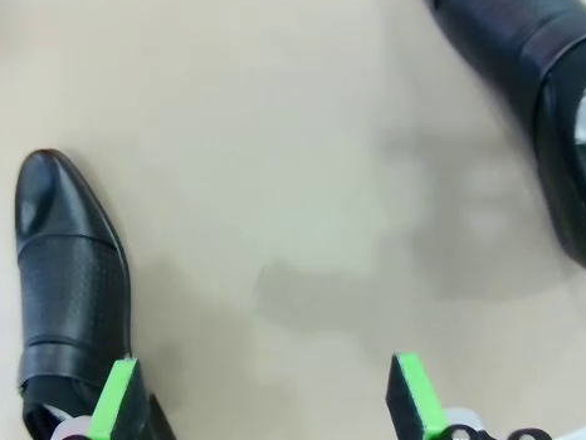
Which one's further back, point (229, 352) or point (553, 184)? Use a full sentence. Seen from the camera, of point (229, 352) and point (553, 184) the further one is point (229, 352).
Estimate the true distance between the perforated shoe @ (71, 291) and point (198, 418). Use a full sentence. Measured in 3D, the distance from the perforated shoe @ (71, 291) to point (198, 418) is 13.3cm.
How far is the perforated shoe @ (71, 291) from where the picture was taken? Use a full sentence. The image puts the perforated shoe @ (71, 291) at a depth of 26.4cm.
Report the point-to-point distance between point (553, 184) and point (229, 352). Use a full sentence. Measured point to point, point (553, 184) and point (229, 352) are 23.0cm apart.
Point (475, 233) — depth? Use a full sentence. Looking through the camera, point (475, 233) is about 27.3cm away.
Which is the more faraway one, point (351, 418) or point (433, 428)? Use a full sentence. Measured from the camera, the farther of point (351, 418) and point (433, 428) is point (351, 418).
If you measured straight from point (410, 248) to point (351, 418) with a ruler, what would you get? Use a full sentence. Point (410, 248) and point (351, 418) sit about 12.3cm from each other.
Give me the direct distance from point (433, 428) to point (475, 233). Use a full sentence. The distance of point (433, 428) from point (475, 233) is about 19.6cm.
